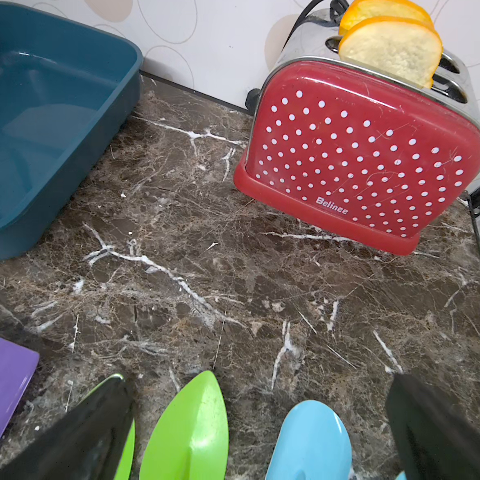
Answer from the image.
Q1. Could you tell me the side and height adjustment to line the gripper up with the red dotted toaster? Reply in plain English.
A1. Along its own axes, the gripper should go toward the red dotted toaster by 109 mm right and 26 mm up.

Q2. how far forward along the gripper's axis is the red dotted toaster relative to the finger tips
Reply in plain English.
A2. The remaining forward travel before the fingers are even with the red dotted toaster is 237 mm.

